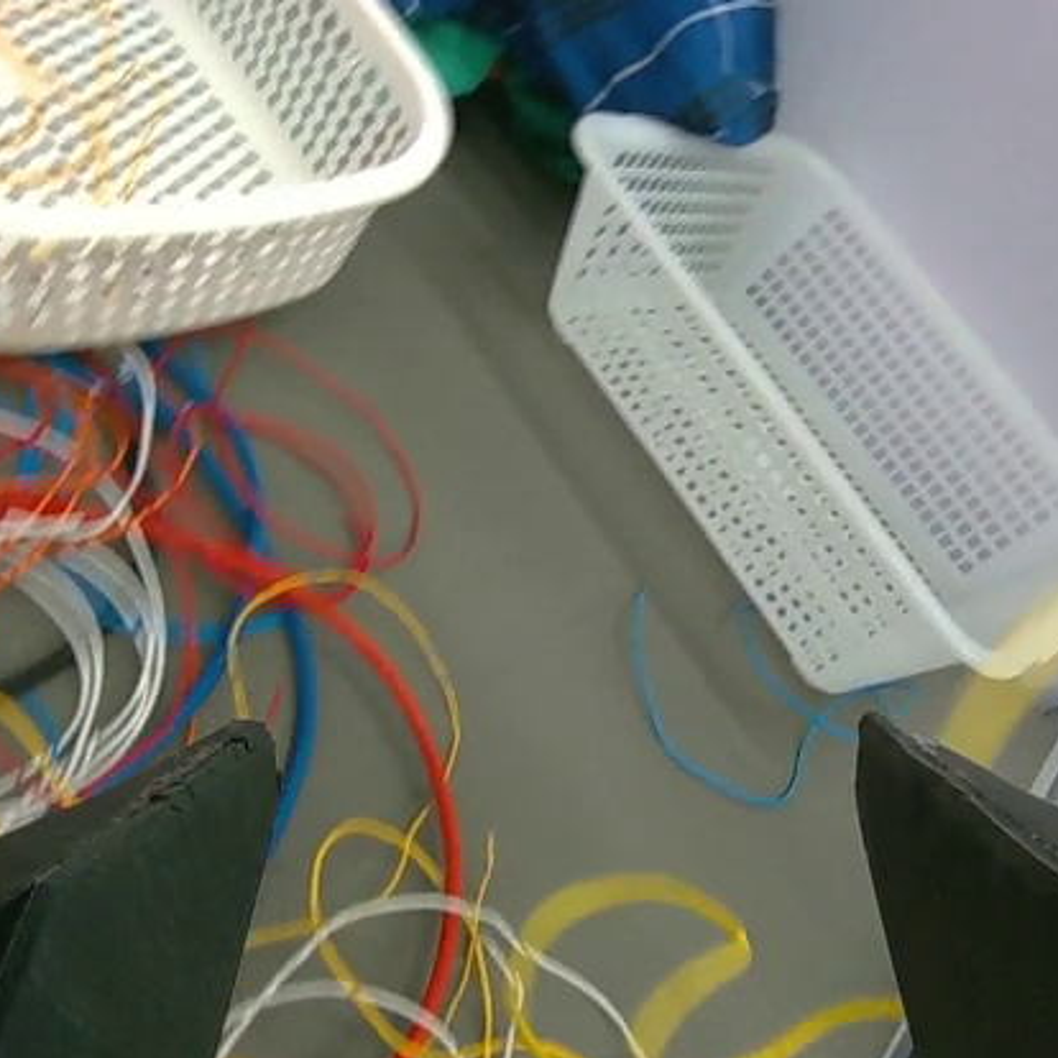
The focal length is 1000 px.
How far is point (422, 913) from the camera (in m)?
0.348
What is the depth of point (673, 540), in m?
0.535
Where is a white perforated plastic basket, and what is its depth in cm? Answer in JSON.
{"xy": [880, 461], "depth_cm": 67.1}
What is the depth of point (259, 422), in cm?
42.3
